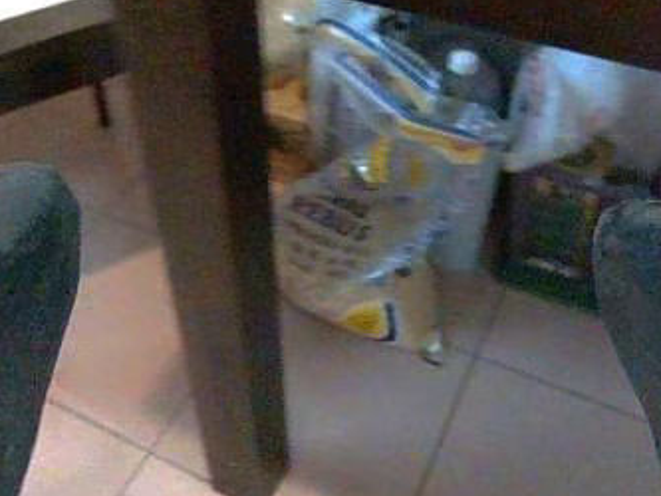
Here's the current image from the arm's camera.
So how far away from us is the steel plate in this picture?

No steel plate visible.

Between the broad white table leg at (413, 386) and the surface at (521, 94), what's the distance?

No broad white table leg in this image.

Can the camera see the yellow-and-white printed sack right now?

Yes.

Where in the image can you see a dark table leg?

(195, 147)

